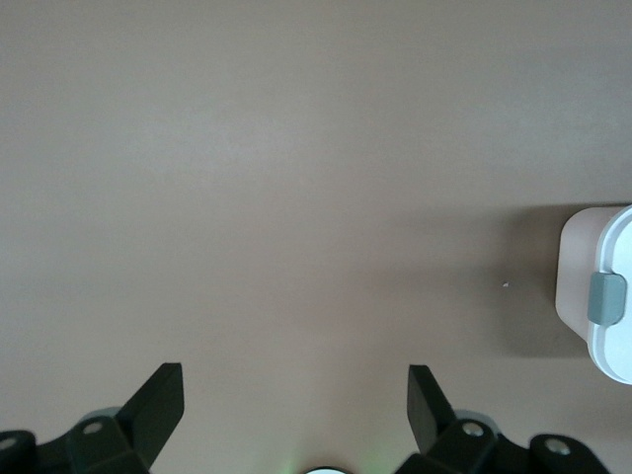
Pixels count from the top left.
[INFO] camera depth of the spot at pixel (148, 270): 66 centimetres
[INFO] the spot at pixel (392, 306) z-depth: 65 centimetres
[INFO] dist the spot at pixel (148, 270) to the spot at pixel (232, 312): 16 centimetres
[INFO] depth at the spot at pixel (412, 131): 59 centimetres
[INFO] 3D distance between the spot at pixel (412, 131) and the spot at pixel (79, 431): 58 centimetres
